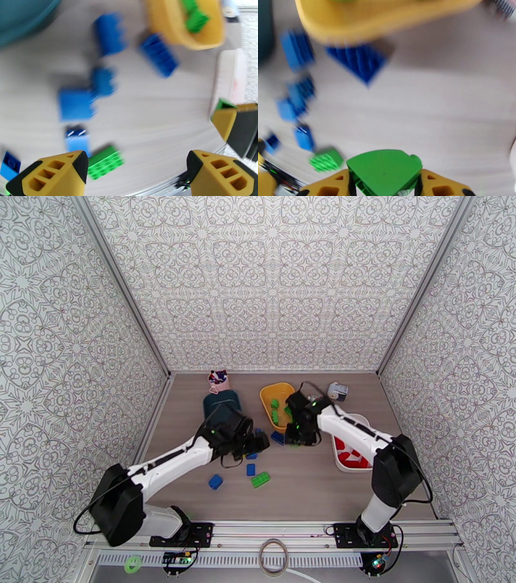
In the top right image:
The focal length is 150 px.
> distance camera the green lego at column 384, row 172
[A] 3.8 centimetres
[B] 6.9 centimetres
B
> distance camera point column 301, row 61
[A] 15.5 centimetres
[B] 24.8 centimetres
A
> distance camera point column 436, row 46
[A] 6.8 centimetres
[B] 14.5 centimetres
[C] 3.2 centimetres
[D] 30.9 centimetres
B
> distance camera point column 443, row 138
[A] 8.6 centimetres
[B] 17.8 centimetres
B
> distance camera point column 367, row 42
[A] 31.5 centimetres
[B] 15.9 centimetres
B
> distance camera point column 319, row 173
[A] 13.5 centimetres
[B] 27.1 centimetres
[C] 38.3 centimetres
[D] 19.1 centimetres
B
> Range to point column 365, row 67?
[A] 14.8 centimetres
[B] 7.6 centimetres
[C] 3.9 centimetres
A
